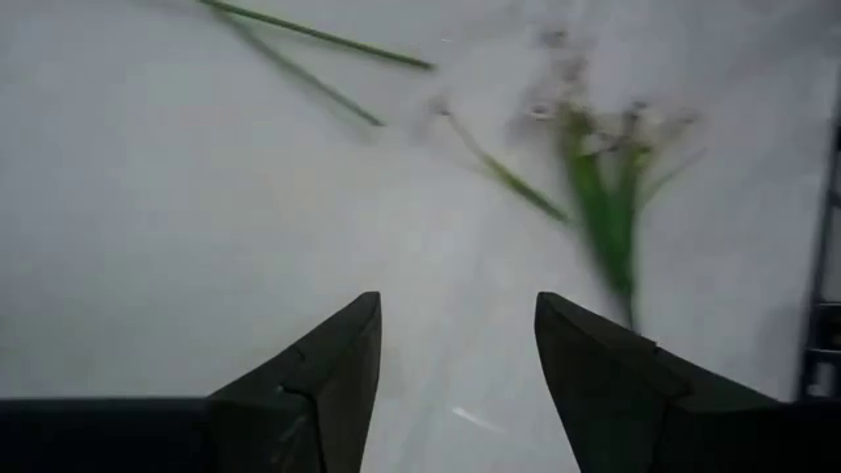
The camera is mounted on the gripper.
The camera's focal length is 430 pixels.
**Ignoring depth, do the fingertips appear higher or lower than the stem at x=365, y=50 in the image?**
lower

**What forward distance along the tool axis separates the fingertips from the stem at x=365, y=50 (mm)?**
256 mm

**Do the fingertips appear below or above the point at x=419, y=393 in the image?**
above

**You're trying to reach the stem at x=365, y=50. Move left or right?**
left

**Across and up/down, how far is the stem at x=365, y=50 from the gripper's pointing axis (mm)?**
left by 55 mm; up by 81 mm

